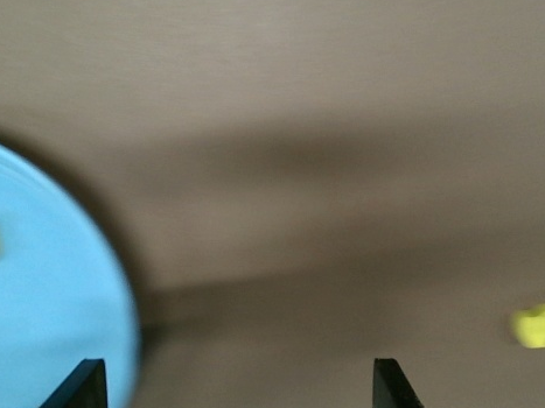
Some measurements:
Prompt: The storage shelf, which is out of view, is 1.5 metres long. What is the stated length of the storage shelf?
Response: The storage shelf is stated to be 1.5 metres long.

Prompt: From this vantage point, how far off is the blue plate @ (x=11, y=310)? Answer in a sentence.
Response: The estimated depth of the blue plate @ (x=11, y=310) from the camera is 22 centimetres.

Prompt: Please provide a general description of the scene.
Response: The photo shows a plain greyish-brown surface with soft shadows across it. A blue, rounded object is partly visible on the left, and a small yellow object is at the right edge. Dark gripper fingertips appear along the bottom.

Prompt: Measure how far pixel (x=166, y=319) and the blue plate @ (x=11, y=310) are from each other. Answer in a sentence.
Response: Between pixel (x=166, y=319) and the blue plate @ (x=11, y=310), the distance is 8 centimetres.

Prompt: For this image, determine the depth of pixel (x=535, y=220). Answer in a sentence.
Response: From the lens, pixel (x=535, y=220) is about 22 centimetres away.

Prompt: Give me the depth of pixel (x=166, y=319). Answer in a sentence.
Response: In this image, the depth of pixel (x=166, y=319) is roughly 23 centimetres.

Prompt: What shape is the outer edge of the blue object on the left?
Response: Rounded, like part of a circle.

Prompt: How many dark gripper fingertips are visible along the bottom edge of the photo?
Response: Two dark gripper fingertips are visible.

